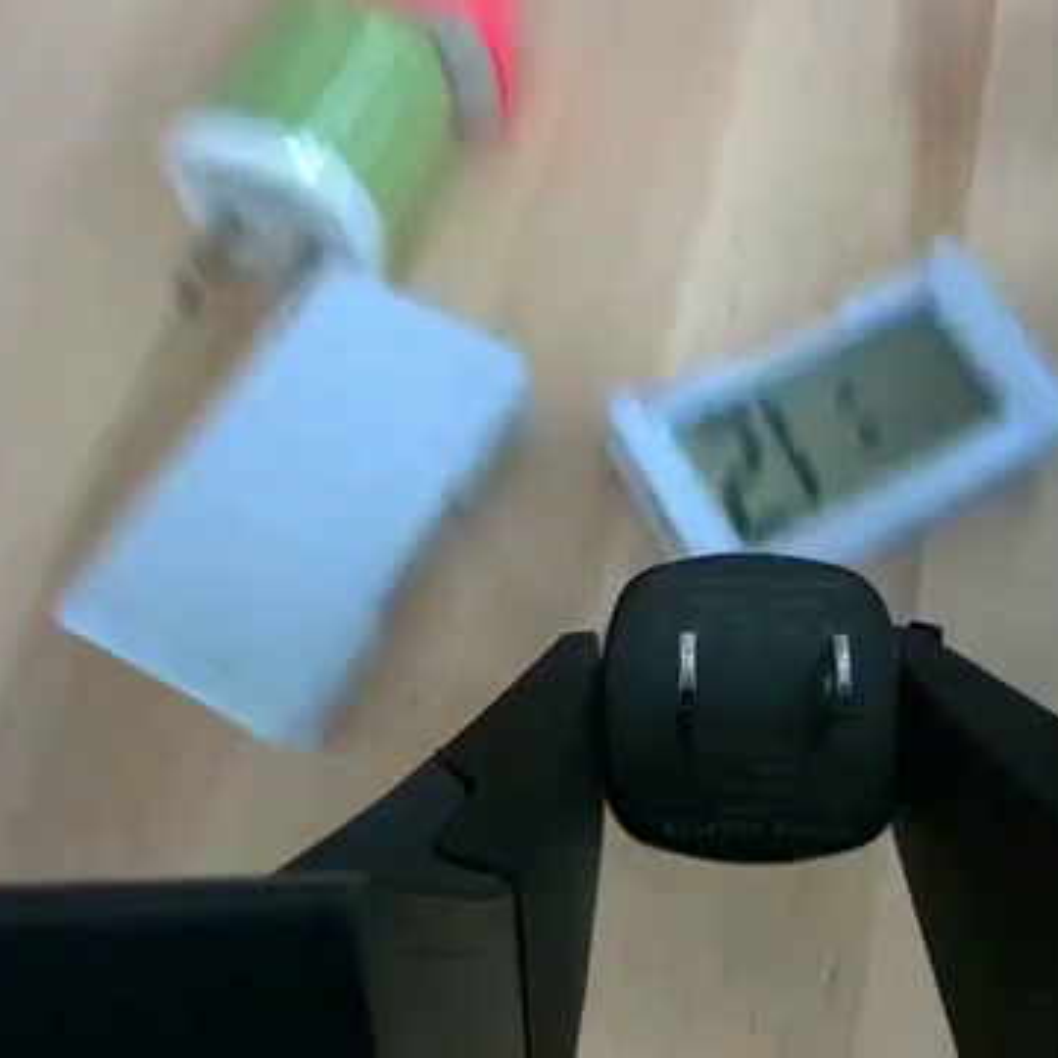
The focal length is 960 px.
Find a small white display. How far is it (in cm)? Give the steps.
Pixel: (841, 430)
Opposite edges: (798, 333), (897, 539)
Apparent size = sqrt((897 - 798)^2 + (539 - 333)^2) = 229 px
Real size: about 3.4 cm
Distance from the camera = focal length * real size / apparent size = 960 * 3.4 / 229 = 14.3 cm
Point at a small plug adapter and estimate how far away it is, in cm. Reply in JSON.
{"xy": [750, 700], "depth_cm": 8.8}
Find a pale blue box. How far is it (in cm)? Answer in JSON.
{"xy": [295, 506], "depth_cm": 12.6}
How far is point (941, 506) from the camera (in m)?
0.143
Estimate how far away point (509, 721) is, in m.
0.081
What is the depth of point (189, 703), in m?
0.131
